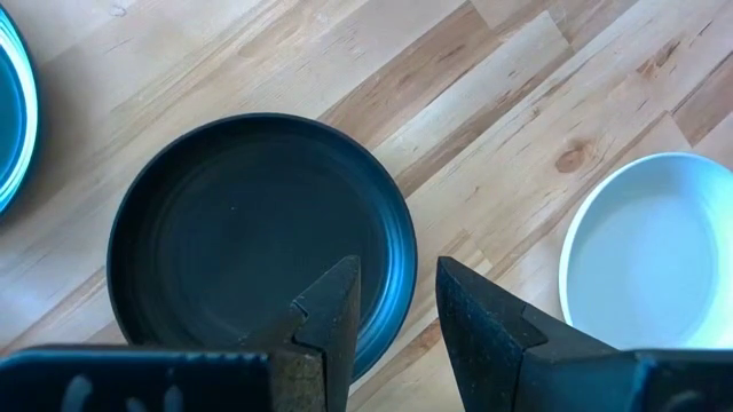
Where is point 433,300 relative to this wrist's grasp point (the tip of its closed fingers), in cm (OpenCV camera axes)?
(4.1, 5.3, 18.2)

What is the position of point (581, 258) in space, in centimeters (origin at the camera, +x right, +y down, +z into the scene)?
(17.6, 4.1, 30.6)

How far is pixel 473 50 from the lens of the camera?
29.1cm

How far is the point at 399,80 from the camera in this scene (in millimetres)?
282

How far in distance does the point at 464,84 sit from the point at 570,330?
258 millimetres

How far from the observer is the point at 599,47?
310 mm

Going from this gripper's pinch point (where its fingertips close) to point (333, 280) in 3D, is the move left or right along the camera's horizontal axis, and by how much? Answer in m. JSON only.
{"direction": "left", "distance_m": 0.018}

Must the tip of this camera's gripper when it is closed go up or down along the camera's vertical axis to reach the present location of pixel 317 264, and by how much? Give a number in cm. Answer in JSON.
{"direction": "down", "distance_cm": 2.1}

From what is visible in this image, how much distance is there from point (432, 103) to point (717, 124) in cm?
27.1

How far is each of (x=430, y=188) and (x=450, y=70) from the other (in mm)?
93

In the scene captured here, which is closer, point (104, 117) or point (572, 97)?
point (104, 117)

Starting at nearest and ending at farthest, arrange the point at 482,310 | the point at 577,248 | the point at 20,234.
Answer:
the point at 482,310
the point at 20,234
the point at 577,248

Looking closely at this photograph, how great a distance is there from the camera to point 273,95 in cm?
26.6

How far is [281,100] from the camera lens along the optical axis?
26.7 centimetres

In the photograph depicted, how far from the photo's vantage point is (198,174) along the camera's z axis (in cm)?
24.7

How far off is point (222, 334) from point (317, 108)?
0.573ft

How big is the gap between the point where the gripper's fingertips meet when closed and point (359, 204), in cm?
16.3

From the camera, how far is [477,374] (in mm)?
77

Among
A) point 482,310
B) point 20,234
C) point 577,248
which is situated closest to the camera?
point 482,310

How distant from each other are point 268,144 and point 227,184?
40 millimetres

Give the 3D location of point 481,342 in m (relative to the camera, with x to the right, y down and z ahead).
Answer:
(0.023, 0.027, 0.074)

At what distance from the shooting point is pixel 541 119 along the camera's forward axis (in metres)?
0.303

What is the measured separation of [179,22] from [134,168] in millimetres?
106

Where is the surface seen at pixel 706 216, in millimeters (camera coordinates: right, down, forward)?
(299, 7, 325)

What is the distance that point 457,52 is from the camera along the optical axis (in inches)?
11.37

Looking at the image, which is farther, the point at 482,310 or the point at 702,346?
the point at 702,346

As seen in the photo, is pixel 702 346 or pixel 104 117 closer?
pixel 104 117
